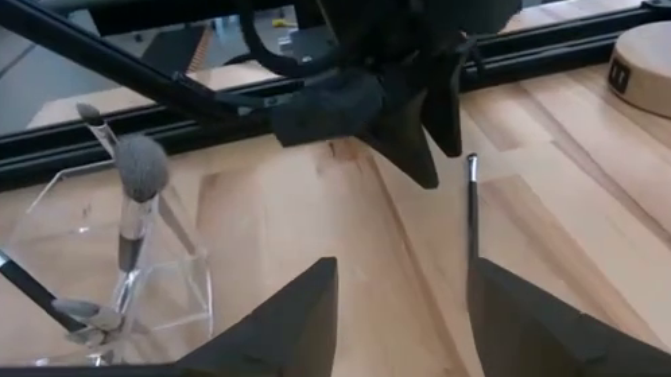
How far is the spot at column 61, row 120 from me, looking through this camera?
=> Approx. 18.8in
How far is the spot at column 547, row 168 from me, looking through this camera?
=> Approx. 12.0in
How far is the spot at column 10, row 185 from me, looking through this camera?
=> Approx. 15.3in
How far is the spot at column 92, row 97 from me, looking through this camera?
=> Approx. 20.6in
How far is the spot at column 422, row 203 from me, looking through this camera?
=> Approx. 11.7in
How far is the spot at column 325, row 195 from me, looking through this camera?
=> Approx. 12.6in
